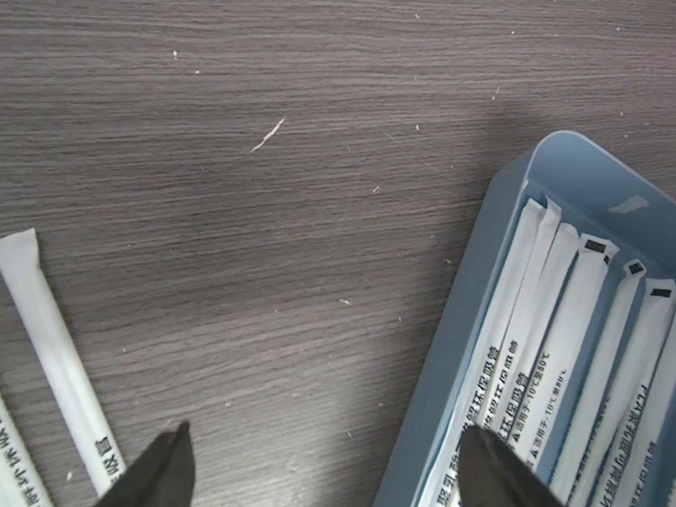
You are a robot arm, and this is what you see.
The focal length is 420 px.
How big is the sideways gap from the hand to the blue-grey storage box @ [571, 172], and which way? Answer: 13.7 centimeters to the right
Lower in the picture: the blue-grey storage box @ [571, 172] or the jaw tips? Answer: the jaw tips
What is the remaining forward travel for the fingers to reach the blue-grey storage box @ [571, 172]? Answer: 14.8 centimeters
